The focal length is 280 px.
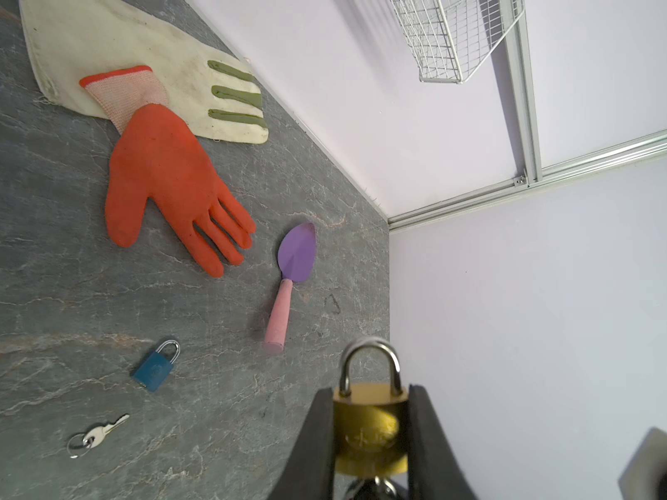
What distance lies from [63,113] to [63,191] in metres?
0.07

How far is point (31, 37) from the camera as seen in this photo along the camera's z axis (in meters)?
0.27

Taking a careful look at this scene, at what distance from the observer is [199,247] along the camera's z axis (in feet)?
1.09

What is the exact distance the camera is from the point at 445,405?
0.60 m

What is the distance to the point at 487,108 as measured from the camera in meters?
0.52

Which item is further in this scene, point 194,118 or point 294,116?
point 294,116

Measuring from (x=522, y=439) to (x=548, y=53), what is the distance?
64.7cm

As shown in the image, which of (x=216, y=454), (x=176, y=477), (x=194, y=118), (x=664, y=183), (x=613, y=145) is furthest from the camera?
(x=613, y=145)

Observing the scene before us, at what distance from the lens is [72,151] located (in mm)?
277

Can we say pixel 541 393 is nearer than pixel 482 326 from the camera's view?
Yes

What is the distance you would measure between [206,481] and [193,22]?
528mm

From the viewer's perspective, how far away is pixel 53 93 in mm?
267

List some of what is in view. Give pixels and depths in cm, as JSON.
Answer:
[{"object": "brass padlock", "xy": [368, 426], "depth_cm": 7.7}]

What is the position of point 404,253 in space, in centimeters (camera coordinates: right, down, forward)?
(21.3, 0.9, 80.7)

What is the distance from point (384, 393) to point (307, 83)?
54.9 centimetres

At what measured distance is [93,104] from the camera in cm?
29.0

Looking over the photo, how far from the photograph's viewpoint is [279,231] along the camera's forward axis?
1.502 ft

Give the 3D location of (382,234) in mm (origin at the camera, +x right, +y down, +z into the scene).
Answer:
(141, -40, 768)
